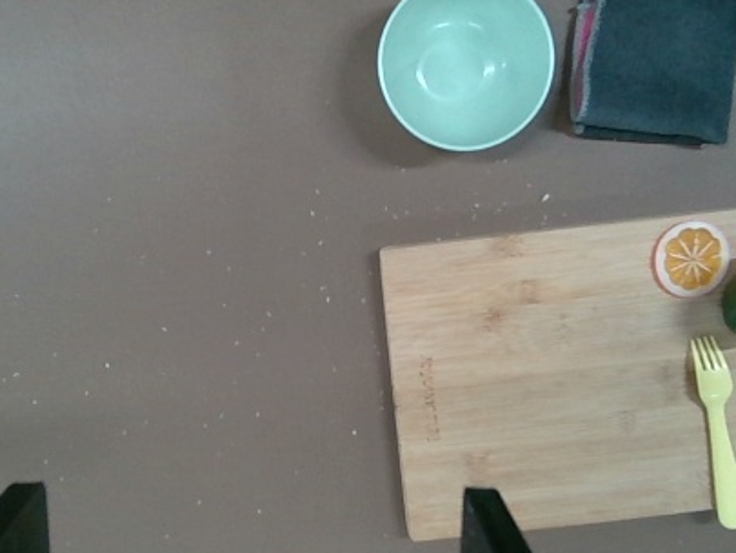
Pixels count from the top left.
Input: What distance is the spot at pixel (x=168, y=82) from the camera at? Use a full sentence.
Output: From the viewpoint of this photo, the spot at pixel (x=168, y=82) is 51.6 cm away.
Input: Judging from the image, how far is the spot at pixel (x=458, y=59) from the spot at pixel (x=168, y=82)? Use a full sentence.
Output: The 3D distance between the spot at pixel (x=458, y=59) and the spot at pixel (x=168, y=82) comes to 21.7 cm.
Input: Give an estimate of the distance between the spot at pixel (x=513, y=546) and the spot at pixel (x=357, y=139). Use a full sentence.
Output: Taking depth into account, the spot at pixel (x=513, y=546) and the spot at pixel (x=357, y=139) are 43.4 cm apart.
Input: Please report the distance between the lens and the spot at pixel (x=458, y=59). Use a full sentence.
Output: From the lens, the spot at pixel (x=458, y=59) is about 51.4 cm away.
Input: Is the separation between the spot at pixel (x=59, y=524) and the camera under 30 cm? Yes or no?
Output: no
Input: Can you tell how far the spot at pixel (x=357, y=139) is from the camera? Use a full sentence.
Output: The estimated depth of the spot at pixel (x=357, y=139) from the camera is 53.3 cm.
